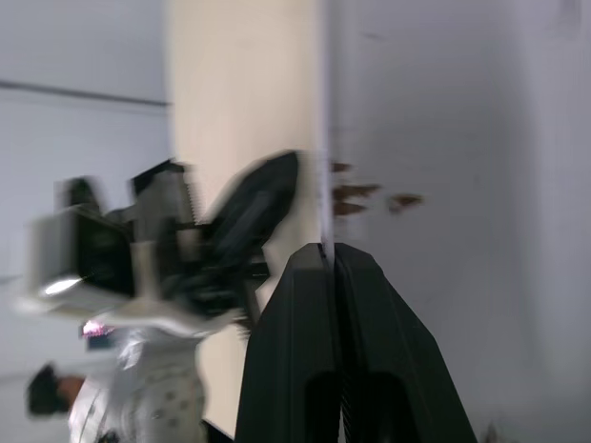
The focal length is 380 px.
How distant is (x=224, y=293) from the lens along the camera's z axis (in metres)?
0.195

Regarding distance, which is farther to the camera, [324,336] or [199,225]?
[199,225]

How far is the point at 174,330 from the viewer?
208 millimetres

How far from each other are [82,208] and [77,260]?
0.031 m

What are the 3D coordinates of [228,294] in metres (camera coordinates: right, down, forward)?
(-0.035, 0.038, 0.195)

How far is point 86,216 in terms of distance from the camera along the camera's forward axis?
15.8cm

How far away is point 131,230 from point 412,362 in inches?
5.83

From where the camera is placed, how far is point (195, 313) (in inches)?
8.15

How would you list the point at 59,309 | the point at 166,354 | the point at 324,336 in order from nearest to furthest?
the point at 324,336, the point at 59,309, the point at 166,354

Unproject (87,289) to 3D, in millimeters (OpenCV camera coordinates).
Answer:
(-83, 27, 148)

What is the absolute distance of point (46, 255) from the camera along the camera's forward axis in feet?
0.480

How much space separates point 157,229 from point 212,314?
0.063m

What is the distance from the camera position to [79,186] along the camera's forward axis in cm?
19.6

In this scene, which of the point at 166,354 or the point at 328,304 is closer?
the point at 328,304

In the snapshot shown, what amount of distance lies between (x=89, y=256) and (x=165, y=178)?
0.057 metres

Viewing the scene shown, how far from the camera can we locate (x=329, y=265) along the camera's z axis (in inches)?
3.21

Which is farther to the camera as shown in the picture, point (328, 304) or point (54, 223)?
point (54, 223)

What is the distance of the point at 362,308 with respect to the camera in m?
0.068

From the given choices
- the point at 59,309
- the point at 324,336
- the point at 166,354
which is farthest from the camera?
the point at 166,354

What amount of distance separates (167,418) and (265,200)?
0.530 feet

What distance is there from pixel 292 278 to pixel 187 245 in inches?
4.48

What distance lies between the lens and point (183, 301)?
0.637 feet

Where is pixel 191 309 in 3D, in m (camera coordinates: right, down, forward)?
(-0.056, 0.047, 0.202)
